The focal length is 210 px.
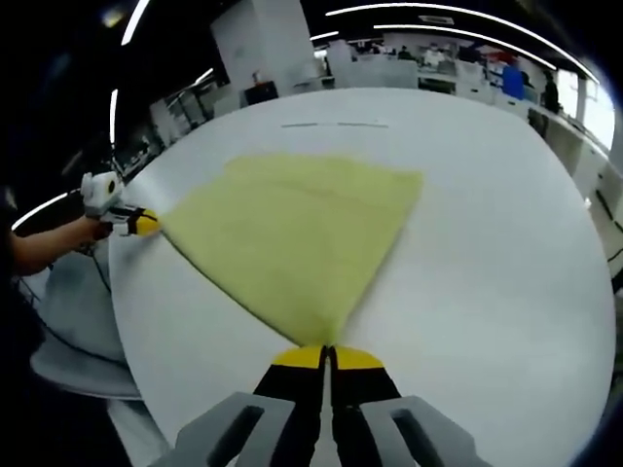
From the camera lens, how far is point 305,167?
27.1cm

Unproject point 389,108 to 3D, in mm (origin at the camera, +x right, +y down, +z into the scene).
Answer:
(176, -377, 433)

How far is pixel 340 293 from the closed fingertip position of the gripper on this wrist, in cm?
3.0

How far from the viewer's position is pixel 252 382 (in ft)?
0.381

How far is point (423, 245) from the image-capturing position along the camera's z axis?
0.158m

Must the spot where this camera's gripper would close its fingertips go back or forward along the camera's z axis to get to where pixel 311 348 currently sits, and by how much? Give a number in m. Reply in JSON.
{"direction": "back", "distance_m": 0.025}

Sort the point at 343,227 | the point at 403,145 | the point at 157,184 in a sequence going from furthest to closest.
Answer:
the point at 157,184, the point at 403,145, the point at 343,227

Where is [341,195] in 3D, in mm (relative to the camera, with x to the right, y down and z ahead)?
(19, -59, 212)

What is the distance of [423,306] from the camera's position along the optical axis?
5.00 inches

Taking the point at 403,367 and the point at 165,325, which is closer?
the point at 403,367

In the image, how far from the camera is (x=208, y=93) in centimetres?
355.1

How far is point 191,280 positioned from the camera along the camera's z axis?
18.9 cm

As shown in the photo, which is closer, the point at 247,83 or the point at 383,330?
the point at 383,330

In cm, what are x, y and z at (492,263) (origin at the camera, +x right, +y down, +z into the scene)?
(14.1, 1.1, 13.1)

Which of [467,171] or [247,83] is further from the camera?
[247,83]

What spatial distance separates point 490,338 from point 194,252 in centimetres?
30.0

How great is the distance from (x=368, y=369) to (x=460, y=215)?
16.9 centimetres

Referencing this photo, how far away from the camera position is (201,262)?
0.201 metres

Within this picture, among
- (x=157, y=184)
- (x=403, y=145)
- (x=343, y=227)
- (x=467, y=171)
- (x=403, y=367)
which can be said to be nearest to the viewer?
(x=403, y=367)

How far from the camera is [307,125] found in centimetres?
42.9

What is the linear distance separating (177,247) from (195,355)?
166 millimetres

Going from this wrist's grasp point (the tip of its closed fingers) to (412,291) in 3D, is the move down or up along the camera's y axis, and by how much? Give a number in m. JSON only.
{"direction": "up", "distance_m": 0.026}

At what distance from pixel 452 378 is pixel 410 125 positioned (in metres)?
0.423

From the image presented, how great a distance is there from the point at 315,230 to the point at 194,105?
622.0cm

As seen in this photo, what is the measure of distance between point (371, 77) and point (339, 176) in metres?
0.949

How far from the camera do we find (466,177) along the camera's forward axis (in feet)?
0.665

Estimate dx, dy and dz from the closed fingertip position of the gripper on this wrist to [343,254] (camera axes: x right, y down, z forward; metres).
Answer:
(0.004, -0.052, 0.036)
